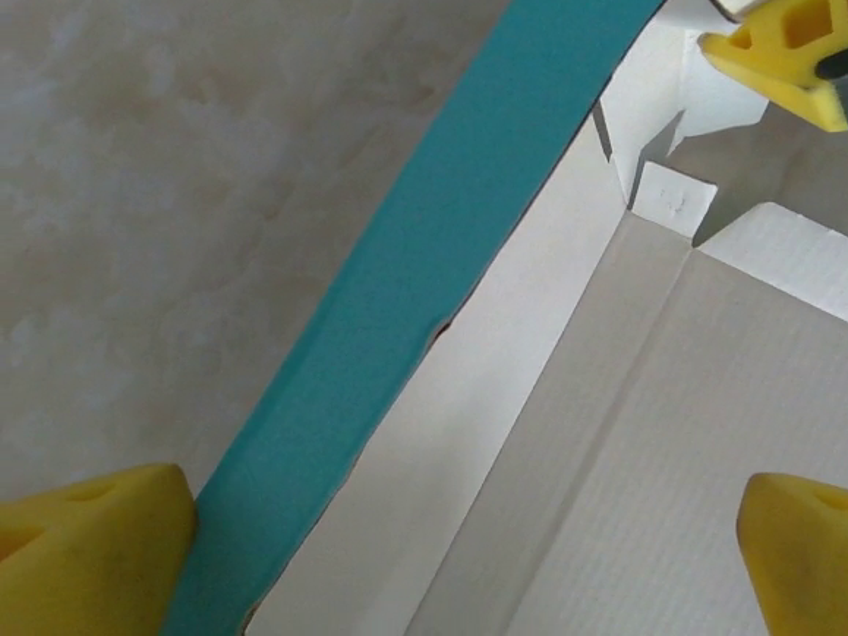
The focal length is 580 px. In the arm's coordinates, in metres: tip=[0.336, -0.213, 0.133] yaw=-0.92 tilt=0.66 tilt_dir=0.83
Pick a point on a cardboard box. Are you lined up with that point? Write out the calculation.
Cardboard box: pixel (692, 378)
Spot straight below the gripper: (506, 445)
Error right in the picture ≈ 0.065 m
Error up in the picture ≈ 0.023 m
Picture right, in the arm's axes = (cos(yaw), sin(yaw)) = (cos(-0.92), sin(-0.92)) = (0.606, -0.796)
Picture up, in the arm's axes = (-sin(yaw), cos(yaw)) = (0.796, 0.606)
Move = error right × picture right + error up × picture up = 0.065 × (0.606, -0.796) + 0.023 × (0.796, 0.606) = (0.058, -0.038) m
Target = tip + move = (0.336, -0.213) + (0.058, -0.038) = (0.394, -0.251) m
Distance to move = √(0.058² + (-0.038)²) = 0.069 m
Lined up (within 0.02 m)? 0.069 ≥ 0.02, so no
